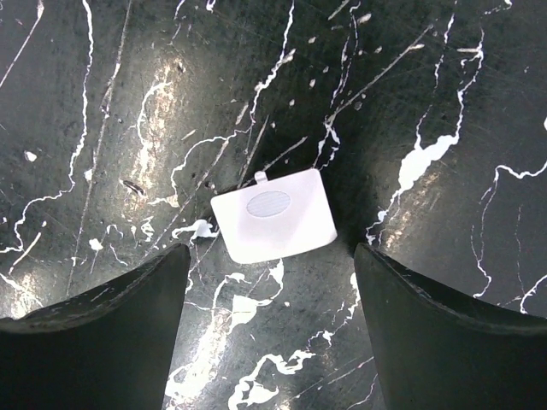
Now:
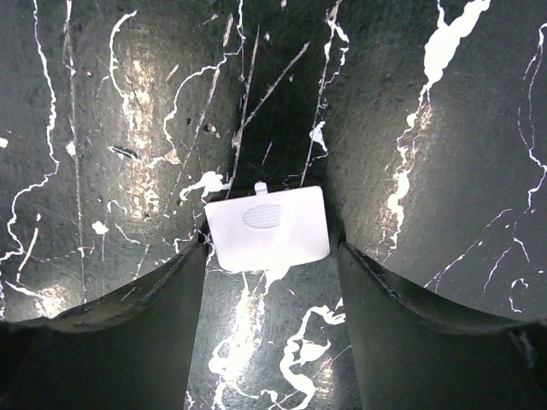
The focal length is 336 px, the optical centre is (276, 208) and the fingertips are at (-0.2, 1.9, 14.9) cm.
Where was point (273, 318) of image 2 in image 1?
[231, 356]
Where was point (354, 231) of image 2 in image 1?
[317, 296]
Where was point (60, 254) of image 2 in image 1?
[54, 258]
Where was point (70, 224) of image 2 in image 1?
[70, 235]
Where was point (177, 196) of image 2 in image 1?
[169, 233]
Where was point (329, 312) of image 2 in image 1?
[282, 362]
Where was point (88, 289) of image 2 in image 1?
[71, 294]
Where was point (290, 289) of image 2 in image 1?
[251, 334]
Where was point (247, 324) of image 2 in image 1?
[206, 356]
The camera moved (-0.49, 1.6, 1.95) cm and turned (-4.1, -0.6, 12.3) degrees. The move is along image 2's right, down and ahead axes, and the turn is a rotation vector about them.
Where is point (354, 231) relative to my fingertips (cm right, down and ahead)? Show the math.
Same point in image 1: (317, 296)
Lens distortion: small
Corrected for the turn = (317, 296) rotated by (4.1, 0.6, -12.3) degrees = (335, 260)
Parallax in y = 260 - 231 = 29 px
Pixels from centre = 260 - 208 = 52 px
Depth = (focal length * move down - pixels from centre * move ahead) / parallax = (336 * 1.6 - 52 * 1.95) / 29 = (537.6 - 101.4) / 29 = 436.2 / 29 = 15.0 cm
Right of the camera = (x - centre x) * depth / focal length = (354 - 276) * 15.0 / 336 = 3.5 cm
Down from the camera = (y - centre y) * depth / focal length = (231 - 208) * 15.0 / 336 = 1.0 cm
From the fingertips = (right, down, depth) - fingertips = (3.5, 1.0, 15.0) - (-0.2, 1.9, 14.9) = (3.7, -0.9, 0.1) cm
Between the fingers? maybe
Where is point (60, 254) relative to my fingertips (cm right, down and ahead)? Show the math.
Same point in image 1: (54, 258)
Lens distortion: small, but the point shifts too little to triangulate reliably
Depth: about 15.4 cm
Right of the camera: about -10.1 cm
Down from the camera: about 2.1 cm
From the fingertips = (right, down, depth) - fingertips = (-10.1, 2.1, 15.4) - (-0.2, 1.9, 14.9) = (-9.9, 0.2, 0.5) cm
Between the fingers? no
